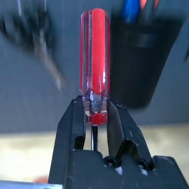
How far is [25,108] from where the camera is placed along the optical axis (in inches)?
13.38

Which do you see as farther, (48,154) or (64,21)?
(48,154)

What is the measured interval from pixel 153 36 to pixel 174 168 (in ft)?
0.431

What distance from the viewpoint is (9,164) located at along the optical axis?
35.9 cm

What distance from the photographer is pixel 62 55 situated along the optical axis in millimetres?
268

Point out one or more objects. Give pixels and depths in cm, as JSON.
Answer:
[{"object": "red-handled screwdriver", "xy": [94, 59], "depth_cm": 11.8}]

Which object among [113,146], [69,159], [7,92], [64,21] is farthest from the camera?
[7,92]

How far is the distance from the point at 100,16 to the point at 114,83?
0.111 meters

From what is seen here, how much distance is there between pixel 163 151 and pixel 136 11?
0.346m

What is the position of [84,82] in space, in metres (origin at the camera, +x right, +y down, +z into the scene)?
(-0.008, -0.009, 0.121)

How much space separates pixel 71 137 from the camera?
2.96 inches

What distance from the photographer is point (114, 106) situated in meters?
0.107

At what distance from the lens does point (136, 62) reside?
0.181m

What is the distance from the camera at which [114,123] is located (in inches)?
3.93

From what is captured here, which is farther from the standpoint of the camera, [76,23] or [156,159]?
[76,23]

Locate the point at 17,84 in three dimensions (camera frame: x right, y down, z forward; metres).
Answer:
(-0.151, -0.020, 0.295)

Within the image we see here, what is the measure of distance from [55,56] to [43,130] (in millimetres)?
217

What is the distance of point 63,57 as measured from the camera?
0.888ft
